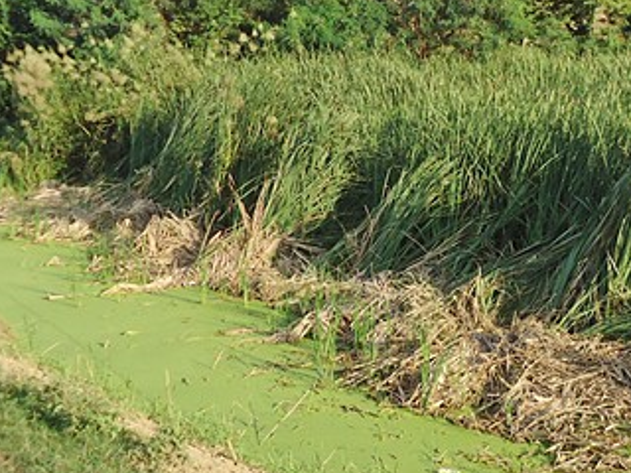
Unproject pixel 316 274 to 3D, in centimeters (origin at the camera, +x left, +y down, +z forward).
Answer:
(-2, 31, 965)

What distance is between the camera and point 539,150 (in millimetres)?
8789

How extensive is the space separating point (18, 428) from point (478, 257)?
13.6ft

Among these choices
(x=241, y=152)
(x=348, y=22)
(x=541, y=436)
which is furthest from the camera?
(x=348, y=22)

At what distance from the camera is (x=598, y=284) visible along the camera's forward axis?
24.2 feet

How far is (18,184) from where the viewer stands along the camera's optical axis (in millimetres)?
15521

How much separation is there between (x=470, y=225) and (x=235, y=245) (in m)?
2.43

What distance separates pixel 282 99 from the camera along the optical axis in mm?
11799

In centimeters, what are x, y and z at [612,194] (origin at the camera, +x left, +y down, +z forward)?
(-198, -28, 767)

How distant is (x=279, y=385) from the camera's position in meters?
7.43

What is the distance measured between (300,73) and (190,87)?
4.67 feet

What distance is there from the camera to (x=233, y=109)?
12.0 meters

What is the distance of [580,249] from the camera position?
25.0ft

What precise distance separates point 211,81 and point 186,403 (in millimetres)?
6634

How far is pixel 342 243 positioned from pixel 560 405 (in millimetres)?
3718

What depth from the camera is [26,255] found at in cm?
1199

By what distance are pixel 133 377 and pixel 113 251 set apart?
423 centimetres

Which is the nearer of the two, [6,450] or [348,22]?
[6,450]

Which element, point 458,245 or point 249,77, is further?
point 249,77

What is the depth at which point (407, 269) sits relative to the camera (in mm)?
8994

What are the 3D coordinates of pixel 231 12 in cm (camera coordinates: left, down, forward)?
(126, -345, 1839)

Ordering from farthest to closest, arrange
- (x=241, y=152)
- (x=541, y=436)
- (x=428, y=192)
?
(x=241, y=152) > (x=428, y=192) > (x=541, y=436)

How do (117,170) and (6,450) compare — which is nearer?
(6,450)
